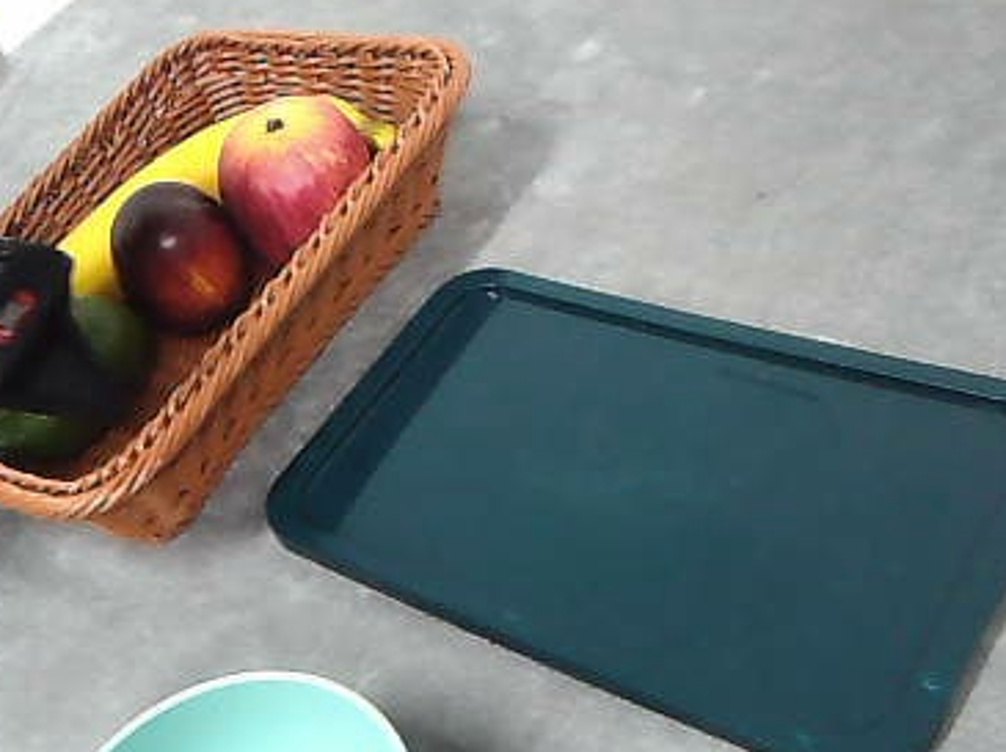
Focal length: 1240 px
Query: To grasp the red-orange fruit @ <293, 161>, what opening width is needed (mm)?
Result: About 67 millimetres
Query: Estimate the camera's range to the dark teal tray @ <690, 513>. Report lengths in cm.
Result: About 44.1 centimetres
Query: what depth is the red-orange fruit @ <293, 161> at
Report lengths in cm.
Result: About 53.3 centimetres
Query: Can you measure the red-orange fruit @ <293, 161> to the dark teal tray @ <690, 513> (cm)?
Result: About 23.3 centimetres
